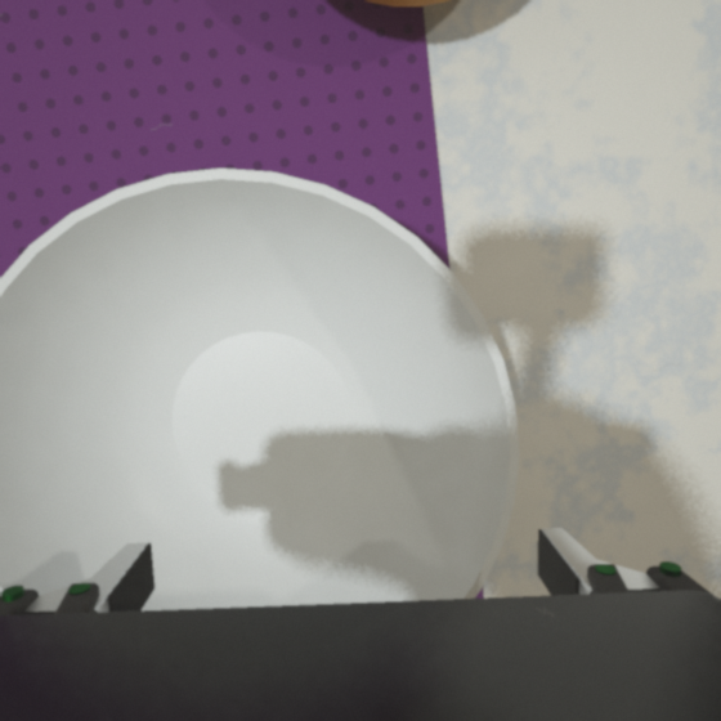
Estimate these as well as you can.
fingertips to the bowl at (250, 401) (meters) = 0.095
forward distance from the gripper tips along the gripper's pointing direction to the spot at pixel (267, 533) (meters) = 0.079
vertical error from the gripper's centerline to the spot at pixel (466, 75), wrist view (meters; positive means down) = -0.159
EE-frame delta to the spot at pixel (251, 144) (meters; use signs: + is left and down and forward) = 0.038, -0.131, 0.087
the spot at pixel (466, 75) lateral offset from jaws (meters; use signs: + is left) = -0.048
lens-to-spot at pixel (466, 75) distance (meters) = 0.226
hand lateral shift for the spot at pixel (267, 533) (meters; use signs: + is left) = 0.034
